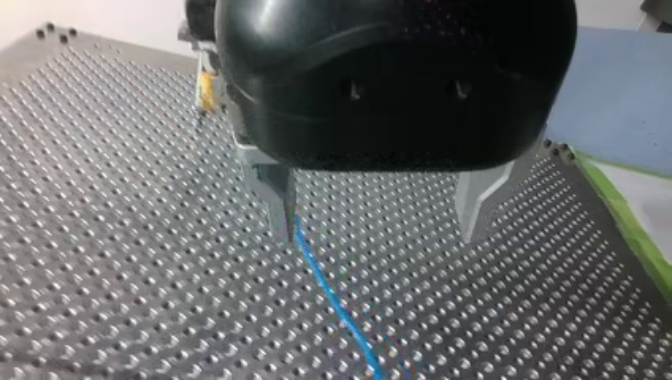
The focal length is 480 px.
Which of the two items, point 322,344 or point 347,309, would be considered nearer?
point 322,344

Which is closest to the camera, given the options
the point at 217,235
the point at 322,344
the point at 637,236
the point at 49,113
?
the point at 322,344

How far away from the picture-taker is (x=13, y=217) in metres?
0.386

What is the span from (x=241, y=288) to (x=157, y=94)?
13.14 inches

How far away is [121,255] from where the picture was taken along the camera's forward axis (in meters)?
0.382

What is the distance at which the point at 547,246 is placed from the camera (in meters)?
0.553

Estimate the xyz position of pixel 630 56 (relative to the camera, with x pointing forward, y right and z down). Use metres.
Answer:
(1.098, 0.658, -0.328)

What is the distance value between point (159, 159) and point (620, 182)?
67.5 centimetres

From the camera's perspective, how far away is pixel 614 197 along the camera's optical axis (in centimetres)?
70.0

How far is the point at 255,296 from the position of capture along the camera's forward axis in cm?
38.4

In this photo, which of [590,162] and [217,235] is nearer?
[217,235]

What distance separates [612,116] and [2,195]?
0.988 meters

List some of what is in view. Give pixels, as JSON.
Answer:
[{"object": "blue cable", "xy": [336, 306]}]

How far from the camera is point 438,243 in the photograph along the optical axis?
0.502 m

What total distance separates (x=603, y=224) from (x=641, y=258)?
0.213ft

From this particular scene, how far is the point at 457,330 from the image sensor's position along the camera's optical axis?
1.338 ft

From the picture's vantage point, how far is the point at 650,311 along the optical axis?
501 mm

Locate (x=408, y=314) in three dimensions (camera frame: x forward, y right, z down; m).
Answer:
(0.413, 0.058, 0.097)
